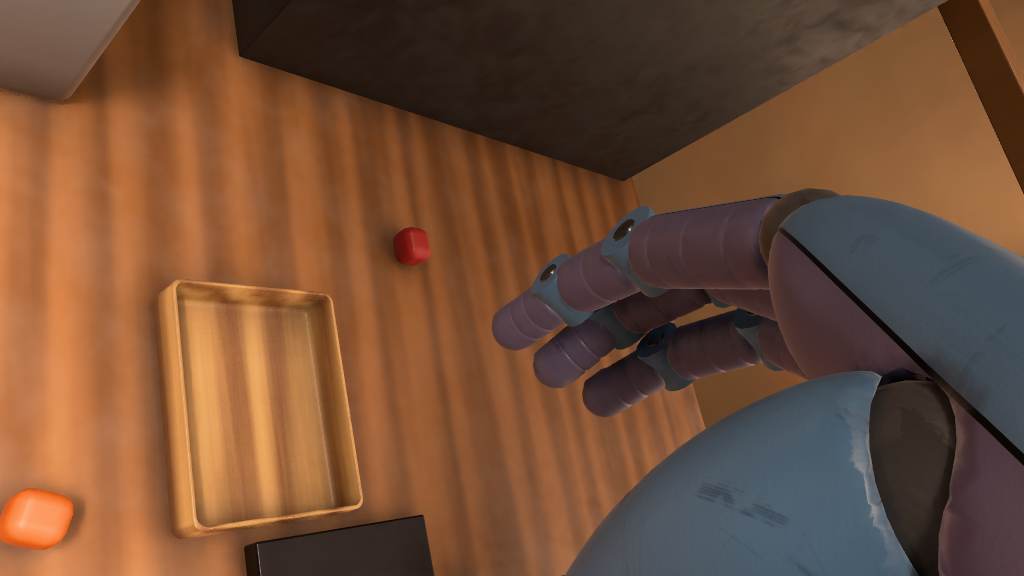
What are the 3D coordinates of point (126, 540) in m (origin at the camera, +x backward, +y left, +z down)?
(-0.488, 0.239, 0.156)

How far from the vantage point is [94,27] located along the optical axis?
49.6cm

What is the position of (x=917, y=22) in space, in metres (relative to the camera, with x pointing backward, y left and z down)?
(-1.552, -0.799, -0.523)

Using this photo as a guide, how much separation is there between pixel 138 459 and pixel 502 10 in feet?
1.57

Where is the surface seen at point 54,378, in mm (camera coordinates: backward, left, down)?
(-493, 286, 57)

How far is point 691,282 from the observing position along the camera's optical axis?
0.16 metres

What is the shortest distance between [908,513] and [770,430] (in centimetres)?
1.5

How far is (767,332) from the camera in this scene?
0.614 feet

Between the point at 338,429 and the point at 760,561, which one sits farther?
the point at 338,429

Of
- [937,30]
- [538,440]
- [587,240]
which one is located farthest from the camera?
[937,30]

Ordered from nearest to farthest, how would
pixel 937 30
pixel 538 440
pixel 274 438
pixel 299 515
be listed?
pixel 299 515 → pixel 274 438 → pixel 538 440 → pixel 937 30

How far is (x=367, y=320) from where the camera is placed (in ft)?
2.28

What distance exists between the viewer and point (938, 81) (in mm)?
1517

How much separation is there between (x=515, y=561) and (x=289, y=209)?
0.37 m

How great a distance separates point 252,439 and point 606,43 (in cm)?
51.3

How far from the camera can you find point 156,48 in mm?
639

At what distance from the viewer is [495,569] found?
695 millimetres

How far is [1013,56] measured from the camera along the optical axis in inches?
42.79

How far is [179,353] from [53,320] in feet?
0.26

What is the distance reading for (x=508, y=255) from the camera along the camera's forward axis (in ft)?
2.88

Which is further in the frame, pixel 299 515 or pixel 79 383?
pixel 299 515

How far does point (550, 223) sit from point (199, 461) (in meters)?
0.54
